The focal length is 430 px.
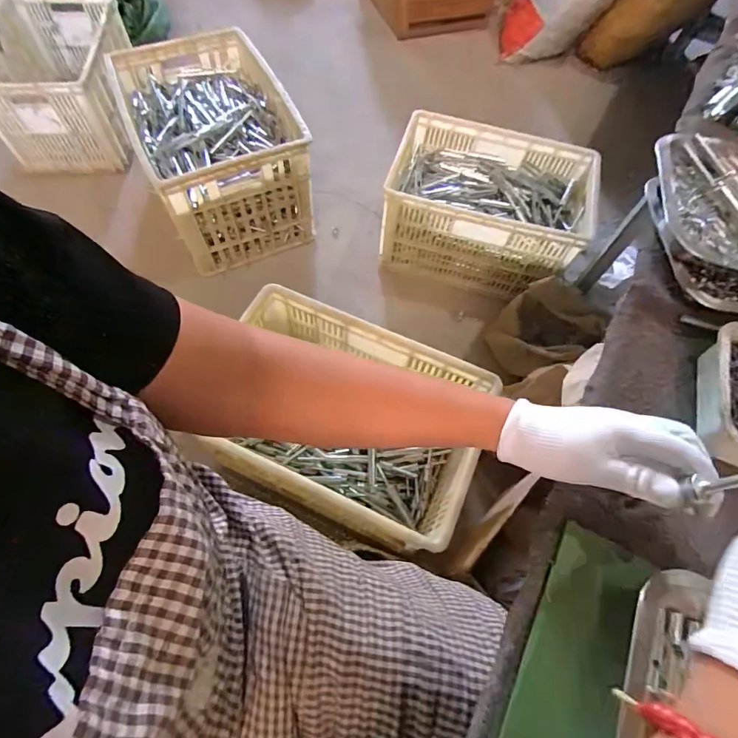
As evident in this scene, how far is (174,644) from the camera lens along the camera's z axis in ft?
0.690

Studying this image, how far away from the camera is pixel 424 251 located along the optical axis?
1064mm

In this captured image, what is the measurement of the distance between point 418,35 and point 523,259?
47.59 inches

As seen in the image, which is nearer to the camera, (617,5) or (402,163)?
(402,163)

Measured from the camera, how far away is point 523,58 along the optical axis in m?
1.587

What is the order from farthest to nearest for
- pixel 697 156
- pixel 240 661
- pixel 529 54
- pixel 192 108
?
1. pixel 529 54
2. pixel 192 108
3. pixel 697 156
4. pixel 240 661

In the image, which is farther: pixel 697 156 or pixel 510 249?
pixel 510 249

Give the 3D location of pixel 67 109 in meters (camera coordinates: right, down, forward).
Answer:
(-0.746, -0.644, 1.045)

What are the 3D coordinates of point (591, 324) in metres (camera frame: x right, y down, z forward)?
(0.459, -0.093, 0.887)

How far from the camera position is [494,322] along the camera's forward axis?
105.4 cm

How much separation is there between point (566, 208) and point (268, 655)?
1.087m

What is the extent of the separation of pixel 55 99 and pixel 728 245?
1368 millimetres

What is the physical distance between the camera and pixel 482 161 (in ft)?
3.624

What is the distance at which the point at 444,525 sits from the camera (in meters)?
0.639

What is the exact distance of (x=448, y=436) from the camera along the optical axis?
1.129 feet

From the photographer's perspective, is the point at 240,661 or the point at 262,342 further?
the point at 240,661

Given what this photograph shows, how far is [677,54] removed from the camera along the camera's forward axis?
5.166ft

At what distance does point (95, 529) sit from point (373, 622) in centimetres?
29.5

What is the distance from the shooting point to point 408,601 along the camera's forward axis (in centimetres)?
43.3

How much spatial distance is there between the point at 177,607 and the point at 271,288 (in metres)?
0.636

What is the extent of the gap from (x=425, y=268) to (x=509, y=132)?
376 millimetres

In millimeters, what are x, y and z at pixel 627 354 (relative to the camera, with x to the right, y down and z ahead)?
(255, -15, 426)

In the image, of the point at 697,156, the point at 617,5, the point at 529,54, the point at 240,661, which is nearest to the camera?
the point at 240,661
